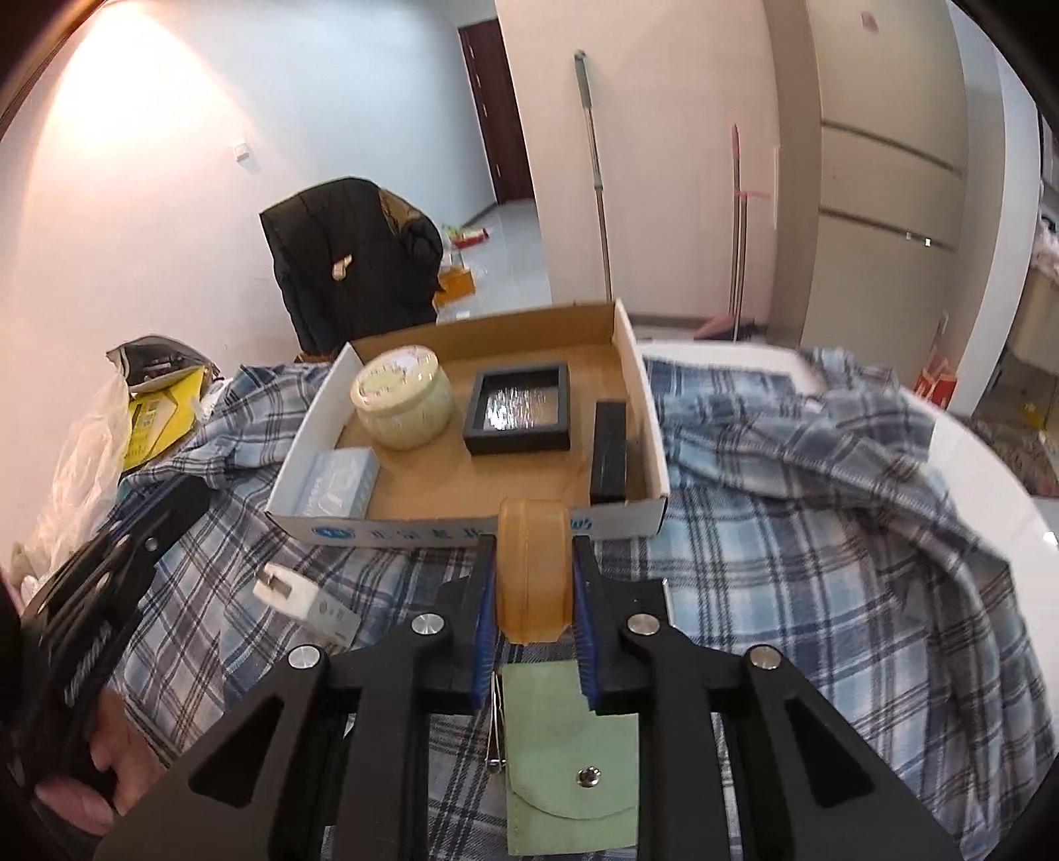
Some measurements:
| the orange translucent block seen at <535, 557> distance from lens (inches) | 4.1 |
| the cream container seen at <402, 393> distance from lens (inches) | 10.3 |
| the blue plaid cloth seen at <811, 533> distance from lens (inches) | 7.5 |
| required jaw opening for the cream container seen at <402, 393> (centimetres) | 6.8 |
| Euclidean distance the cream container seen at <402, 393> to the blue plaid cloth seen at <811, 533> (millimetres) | 273 |
